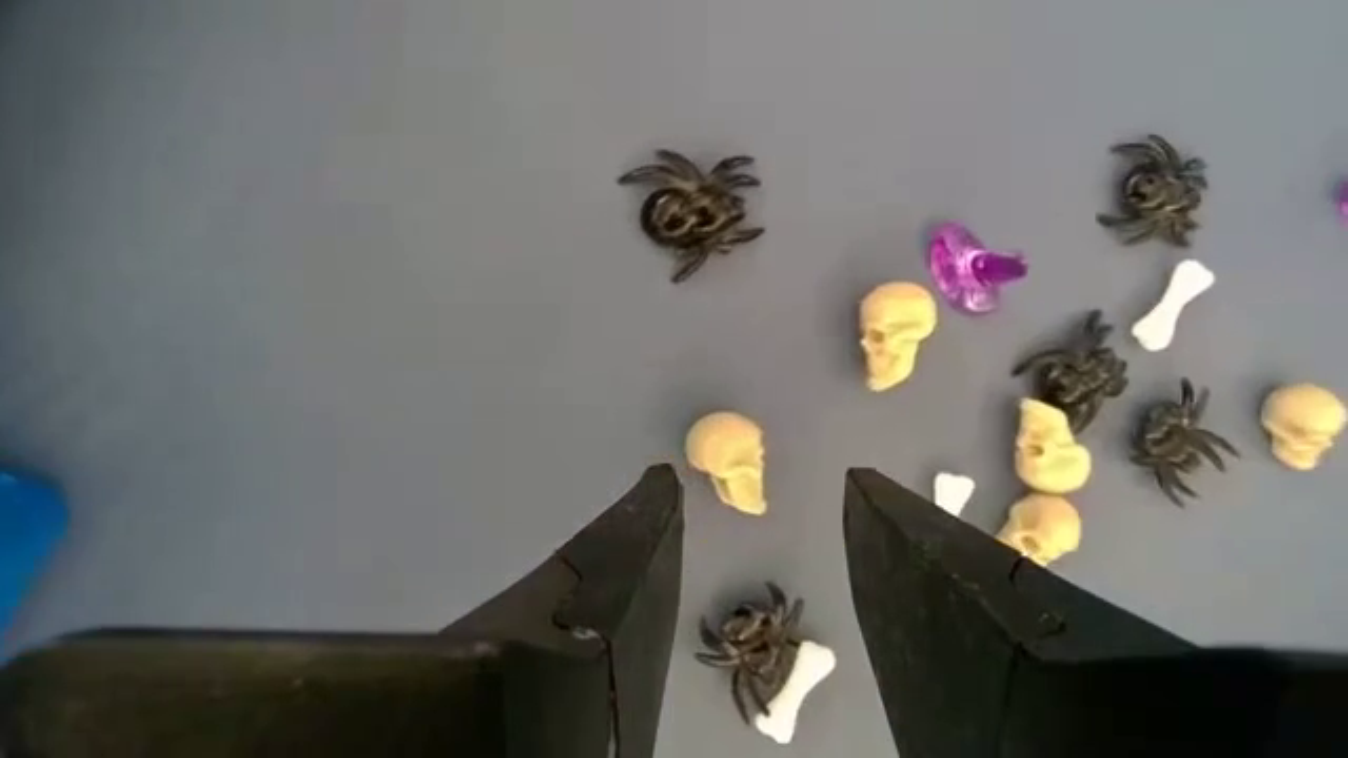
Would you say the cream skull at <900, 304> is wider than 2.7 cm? No
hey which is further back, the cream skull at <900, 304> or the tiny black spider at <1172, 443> tiny black spider
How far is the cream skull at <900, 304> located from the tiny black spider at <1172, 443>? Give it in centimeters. 9.5
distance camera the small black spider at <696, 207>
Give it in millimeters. 147
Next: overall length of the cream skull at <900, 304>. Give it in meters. 0.022
